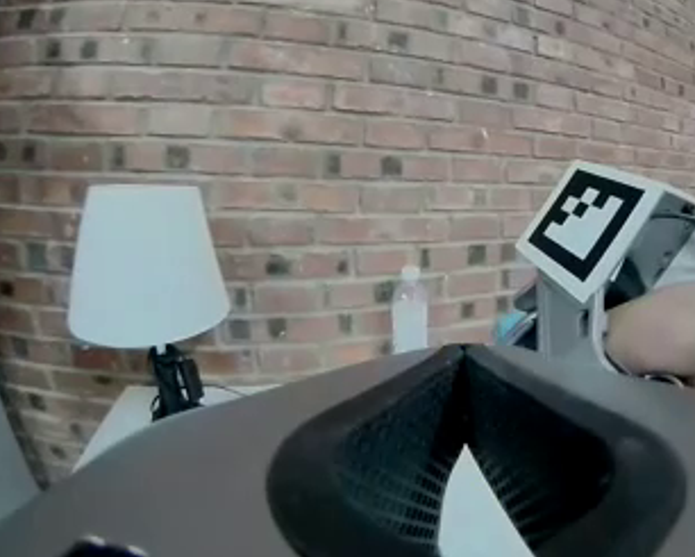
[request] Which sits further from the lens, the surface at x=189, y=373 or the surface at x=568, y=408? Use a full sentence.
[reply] In this photo, of the surface at x=568, y=408 and the surface at x=189, y=373, the more distant one is the surface at x=189, y=373.
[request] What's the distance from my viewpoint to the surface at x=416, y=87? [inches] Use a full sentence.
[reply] Measured from the camera, the surface at x=416, y=87 is 21.6 inches away.
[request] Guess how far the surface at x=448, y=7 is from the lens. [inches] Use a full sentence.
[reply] Relative to the camera, the surface at x=448, y=7 sits at a depth of 19.7 inches.
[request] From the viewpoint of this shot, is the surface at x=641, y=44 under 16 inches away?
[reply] no
